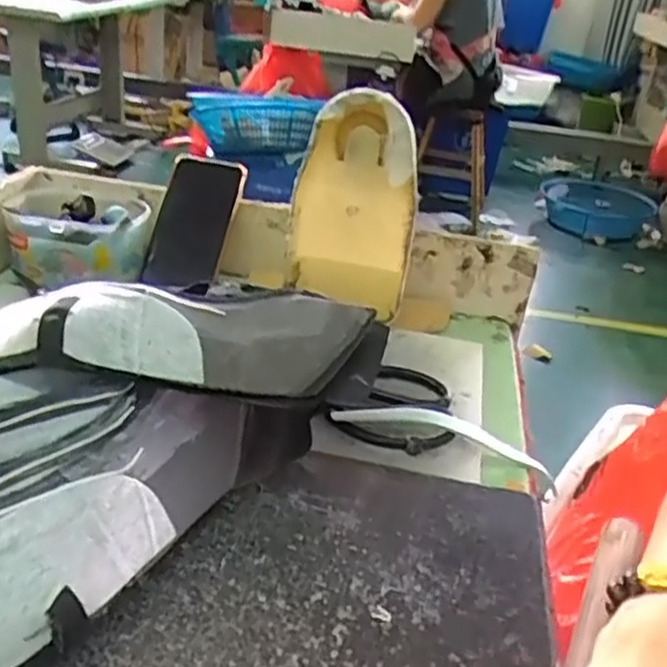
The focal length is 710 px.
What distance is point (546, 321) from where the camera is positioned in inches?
91.46

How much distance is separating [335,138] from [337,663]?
40.4cm

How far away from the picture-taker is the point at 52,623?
0.307 metres

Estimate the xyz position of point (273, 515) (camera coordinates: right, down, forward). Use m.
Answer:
(-0.036, 0.109, 0.422)

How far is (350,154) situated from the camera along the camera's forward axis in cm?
59.3

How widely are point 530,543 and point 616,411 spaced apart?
520 millimetres

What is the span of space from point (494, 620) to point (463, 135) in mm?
2486

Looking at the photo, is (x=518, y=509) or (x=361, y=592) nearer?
(x=361, y=592)

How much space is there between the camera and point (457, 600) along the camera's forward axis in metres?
0.384

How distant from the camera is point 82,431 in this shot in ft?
1.182

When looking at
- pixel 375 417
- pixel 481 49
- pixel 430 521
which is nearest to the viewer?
pixel 430 521

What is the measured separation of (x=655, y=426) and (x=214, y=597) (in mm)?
399

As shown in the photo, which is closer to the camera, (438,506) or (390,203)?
(438,506)

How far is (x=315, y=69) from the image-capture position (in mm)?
2219

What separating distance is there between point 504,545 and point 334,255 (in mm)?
293

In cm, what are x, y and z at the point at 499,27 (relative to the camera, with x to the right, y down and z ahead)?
(55.6, -102.2, 237.1)

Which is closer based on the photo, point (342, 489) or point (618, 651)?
point (618, 651)

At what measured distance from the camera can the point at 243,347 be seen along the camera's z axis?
0.401 m

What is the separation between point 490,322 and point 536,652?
415 mm

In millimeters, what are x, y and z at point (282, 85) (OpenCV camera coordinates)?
(-162, -788, 2252)

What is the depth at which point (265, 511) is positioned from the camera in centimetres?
42.5

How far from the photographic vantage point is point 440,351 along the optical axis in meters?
0.610

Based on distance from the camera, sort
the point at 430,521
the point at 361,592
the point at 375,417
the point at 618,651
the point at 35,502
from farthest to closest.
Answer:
the point at 375,417
the point at 430,521
the point at 361,592
the point at 35,502
the point at 618,651
